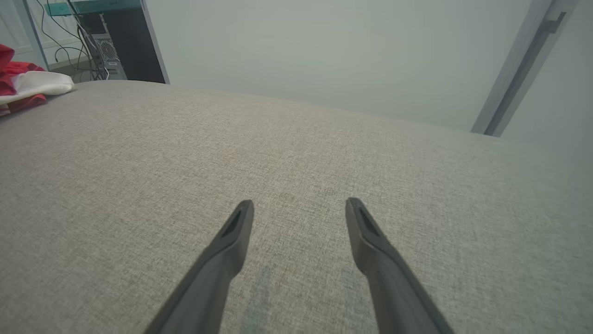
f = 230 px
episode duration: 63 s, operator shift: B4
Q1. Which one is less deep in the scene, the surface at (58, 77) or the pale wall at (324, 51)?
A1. the surface at (58, 77)

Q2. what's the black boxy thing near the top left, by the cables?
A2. looks like a computer tower

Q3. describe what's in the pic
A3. Two dark gripper fingers over a mostly empty grey fabric-like surface, with a pale wall behind, a red and white item at the left edge, and a black box with cables at the top left.

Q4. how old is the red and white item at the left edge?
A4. can't tell its age from a photo

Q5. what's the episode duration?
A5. 63 s

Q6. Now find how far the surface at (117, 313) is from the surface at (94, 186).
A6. 0.123 metres

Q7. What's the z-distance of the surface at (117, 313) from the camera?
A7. 0.116 metres

